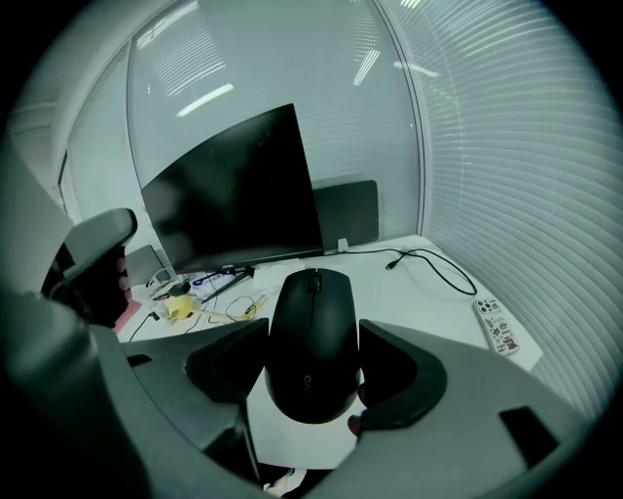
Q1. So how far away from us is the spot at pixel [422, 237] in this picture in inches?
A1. Seen from the camera, the spot at pixel [422, 237] lies at a depth of 20.9 inches.

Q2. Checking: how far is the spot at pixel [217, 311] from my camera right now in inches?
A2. The photo places the spot at pixel [217, 311] at a depth of 16.0 inches.

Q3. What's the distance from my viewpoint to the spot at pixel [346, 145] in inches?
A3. The depth at the spot at pixel [346, 145] is 16.9 inches.

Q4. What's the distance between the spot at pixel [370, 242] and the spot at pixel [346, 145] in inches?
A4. The spot at pixel [370, 242] and the spot at pixel [346, 145] sit about 14.3 inches from each other.

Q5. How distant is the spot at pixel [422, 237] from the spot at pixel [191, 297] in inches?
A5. The spot at pixel [422, 237] lies at a distance from the spot at pixel [191, 297] of about 37.4 inches.

